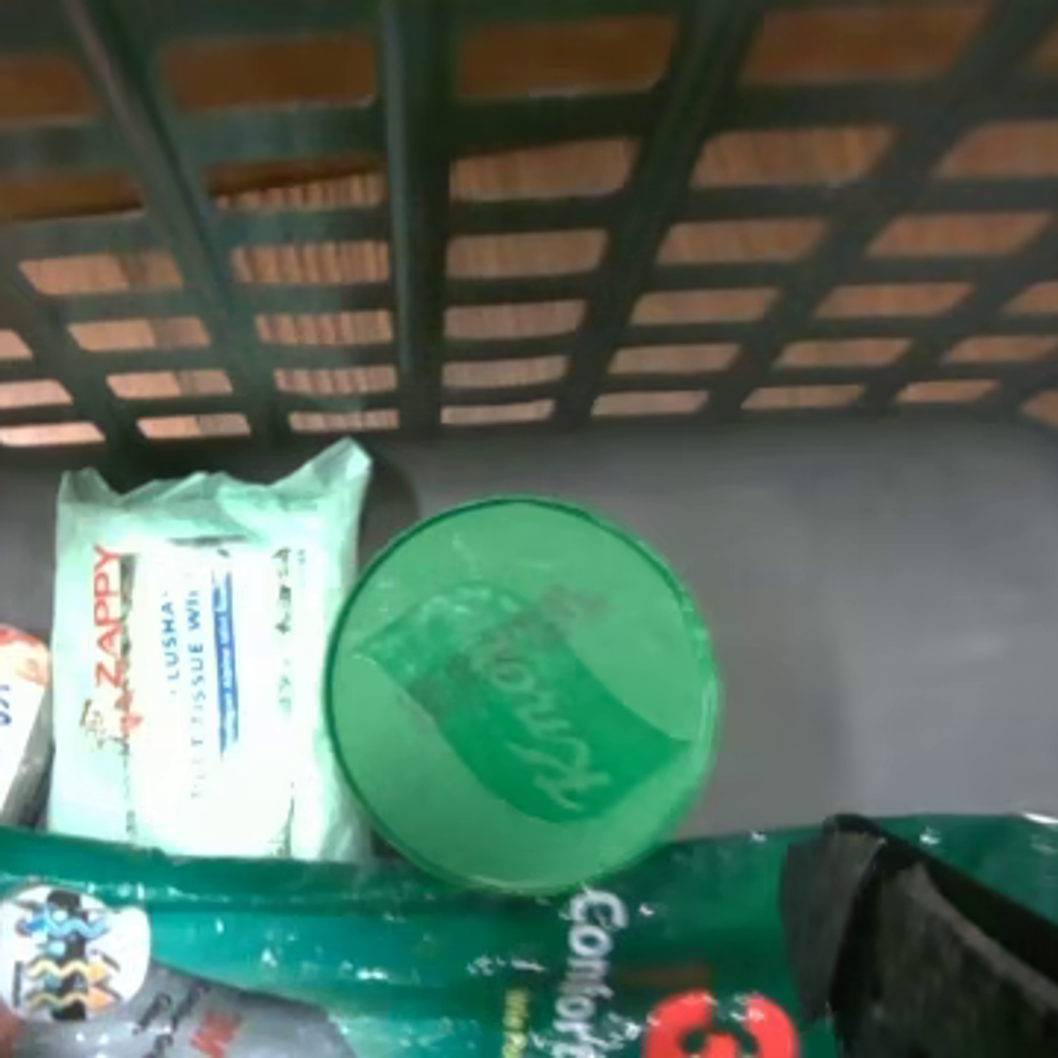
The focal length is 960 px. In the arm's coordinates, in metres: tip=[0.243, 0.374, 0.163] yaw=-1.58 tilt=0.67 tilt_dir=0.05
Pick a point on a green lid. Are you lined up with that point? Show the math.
Green lid: at (521, 689)
Going straight down, the gripper lands at: (400, 817)
Offset right in the image ≈ 0.019 m
Offset up in the image ≈ 0.021 m
Image right, in the arm's axes = (cos(yaw), sin(yaw)) = (cos(-1.58), sin(-1.58)) = (-0.009, -1.000)
Image up, in the arm's axes = (-sin(yaw), cos(yaw)) = (1.000, -0.009)
Move = offset right × image right + offset up × image up = 0.019 × (-0.009, -1.000) + 0.021 × (1.000, -0.009) = (0.021, -0.019) m
New position = tip + move = (0.243, 0.374) + (0.021, -0.019) = (0.264, 0.355) m
Distance to move = √(0.021² + (-0.019)²) = 0.028 m
Lined up (within 0.02 m)? 0.028 ≥ 0.02, so no
